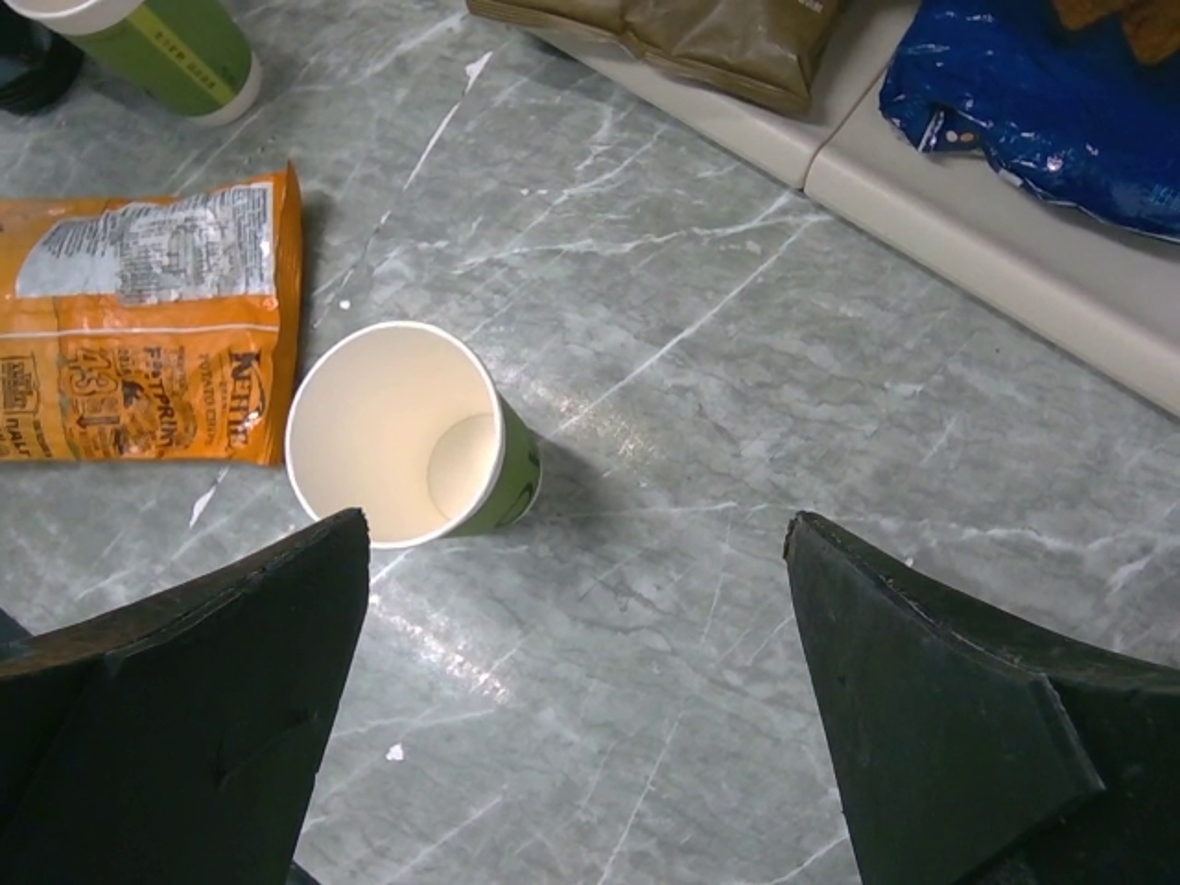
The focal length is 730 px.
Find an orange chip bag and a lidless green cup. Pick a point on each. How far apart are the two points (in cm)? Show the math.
Orange chip bag: at (150, 312), depth ~ 40.1 cm
Lidless green cup: at (177, 47), depth ~ 40.5 cm
Gap across the image ~ 15.1 cm
Depth gap = 40.5 - 40.1 = 0.4 cm
Straight-line distance = sqrt(gap across the image**2 + depth gap**2) = sqrt(15.1**2 + 0.4**2) = 15.1 cm
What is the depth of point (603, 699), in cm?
34.6
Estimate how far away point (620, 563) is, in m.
0.357
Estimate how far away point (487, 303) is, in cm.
39.8
